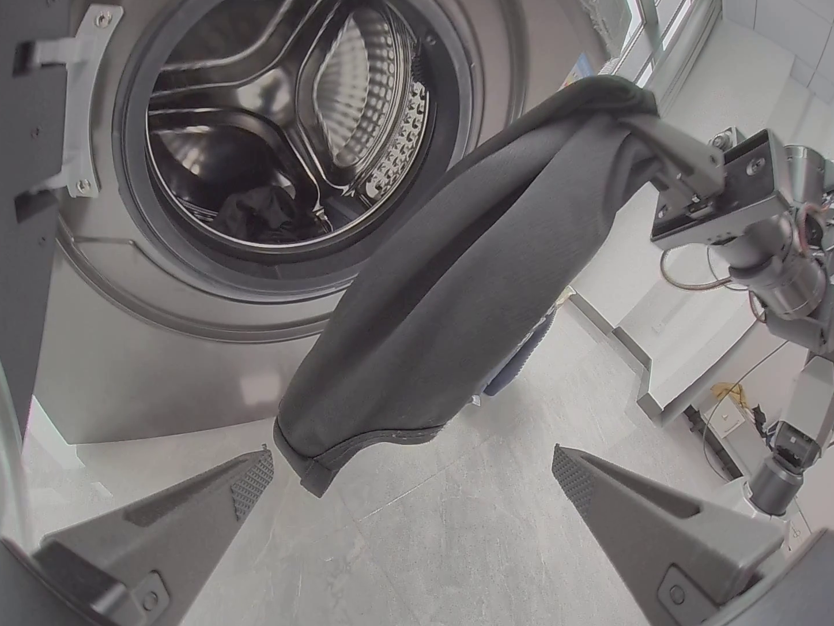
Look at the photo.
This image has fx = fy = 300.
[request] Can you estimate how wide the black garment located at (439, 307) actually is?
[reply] 2.8 inches.
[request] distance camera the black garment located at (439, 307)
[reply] 4.7 inches.
